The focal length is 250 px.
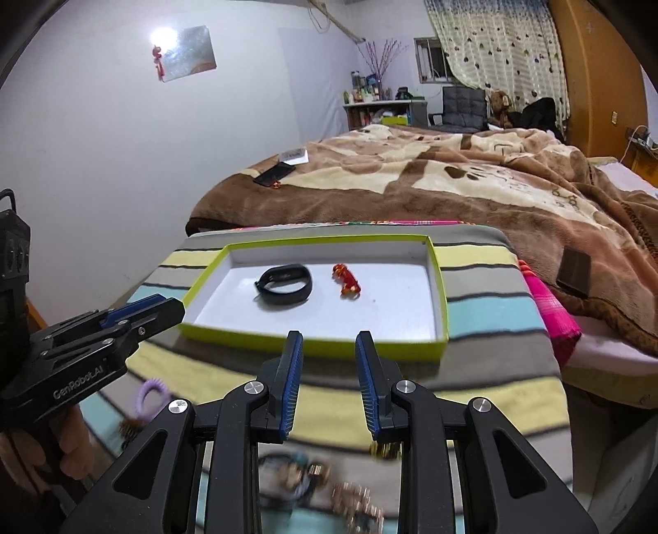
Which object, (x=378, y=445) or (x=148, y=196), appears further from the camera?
(x=148, y=196)

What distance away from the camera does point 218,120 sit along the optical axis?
1.316 m

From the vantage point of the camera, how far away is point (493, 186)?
560mm

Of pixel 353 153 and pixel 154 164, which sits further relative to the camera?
pixel 154 164

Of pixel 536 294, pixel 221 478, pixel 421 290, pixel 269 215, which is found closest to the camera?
pixel 221 478

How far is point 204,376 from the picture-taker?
21.4 centimetres

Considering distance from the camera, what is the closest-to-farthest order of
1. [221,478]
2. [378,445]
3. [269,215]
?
[221,478] < [378,445] < [269,215]

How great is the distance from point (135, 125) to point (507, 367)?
1717mm

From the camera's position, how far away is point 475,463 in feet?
0.152

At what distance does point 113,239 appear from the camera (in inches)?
41.64

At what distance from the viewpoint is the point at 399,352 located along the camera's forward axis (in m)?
0.187

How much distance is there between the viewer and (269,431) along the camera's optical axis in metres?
0.064

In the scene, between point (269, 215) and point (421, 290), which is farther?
point (269, 215)

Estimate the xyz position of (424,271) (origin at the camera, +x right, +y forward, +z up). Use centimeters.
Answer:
(11.3, 28.1, 0.5)

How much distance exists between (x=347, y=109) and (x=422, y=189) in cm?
214.2

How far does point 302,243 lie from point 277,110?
1829 mm

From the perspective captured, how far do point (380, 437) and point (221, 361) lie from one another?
206mm

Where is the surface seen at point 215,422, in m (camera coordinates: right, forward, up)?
(-0.036, 0.065, -0.047)

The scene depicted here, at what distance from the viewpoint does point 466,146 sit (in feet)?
2.980

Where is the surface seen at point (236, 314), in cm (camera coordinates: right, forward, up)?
(-10.4, 27.7, -4.4)

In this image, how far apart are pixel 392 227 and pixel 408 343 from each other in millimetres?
224

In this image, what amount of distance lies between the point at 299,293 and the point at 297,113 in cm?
204.9

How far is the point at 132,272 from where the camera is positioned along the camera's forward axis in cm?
120.8
